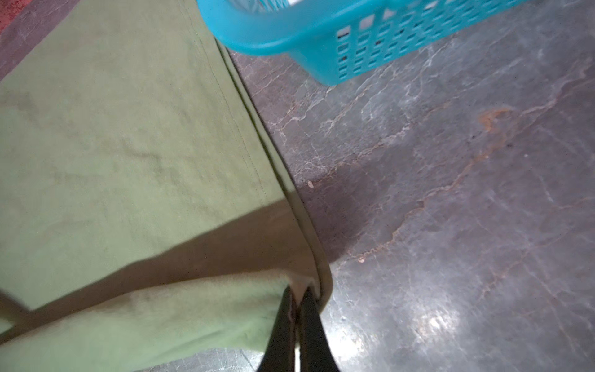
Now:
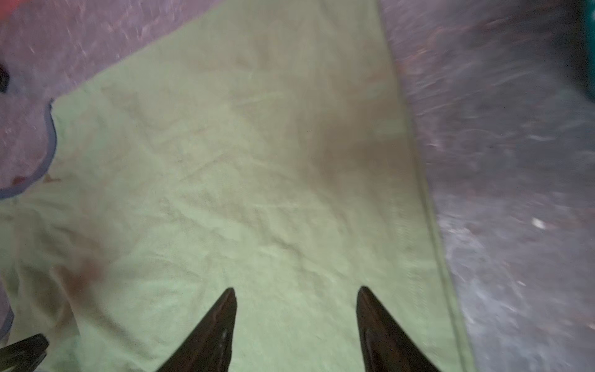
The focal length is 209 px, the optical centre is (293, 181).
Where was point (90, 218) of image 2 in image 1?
out of view
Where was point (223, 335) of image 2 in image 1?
on the gripper
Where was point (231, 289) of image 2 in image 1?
on the gripper
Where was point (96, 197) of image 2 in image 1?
out of view
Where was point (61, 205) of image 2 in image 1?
out of view
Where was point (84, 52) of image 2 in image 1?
out of view
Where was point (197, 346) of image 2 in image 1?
on the gripper
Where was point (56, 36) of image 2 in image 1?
out of view
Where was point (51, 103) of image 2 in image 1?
out of view
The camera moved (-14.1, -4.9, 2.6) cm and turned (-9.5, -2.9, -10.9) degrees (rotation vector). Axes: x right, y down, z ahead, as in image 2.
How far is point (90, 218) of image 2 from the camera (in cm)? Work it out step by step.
Same point in image 1: out of view, so can't triangulate
Depth by eye ~ 28.9 cm
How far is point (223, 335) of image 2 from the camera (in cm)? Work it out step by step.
Same point in image 1: it moves with the camera, so can't triangulate
Depth by eye ~ 8.0 cm
